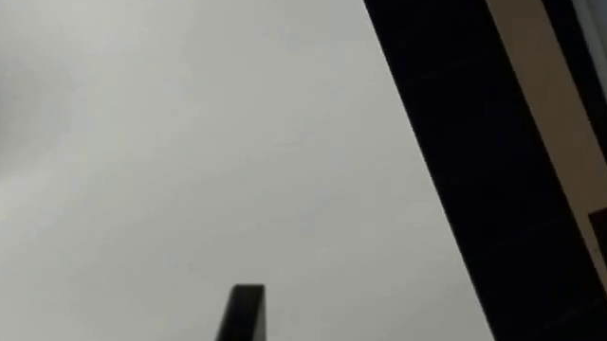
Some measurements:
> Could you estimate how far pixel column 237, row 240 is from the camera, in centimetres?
About 42.2 centimetres.
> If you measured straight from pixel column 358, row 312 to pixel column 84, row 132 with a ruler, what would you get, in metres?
About 0.198 metres.
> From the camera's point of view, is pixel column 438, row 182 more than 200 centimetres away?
No.
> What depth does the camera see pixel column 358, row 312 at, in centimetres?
About 43.5 centimetres.
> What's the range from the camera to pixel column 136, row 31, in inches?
About 16.3 inches.
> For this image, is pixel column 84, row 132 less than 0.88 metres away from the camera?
Yes.
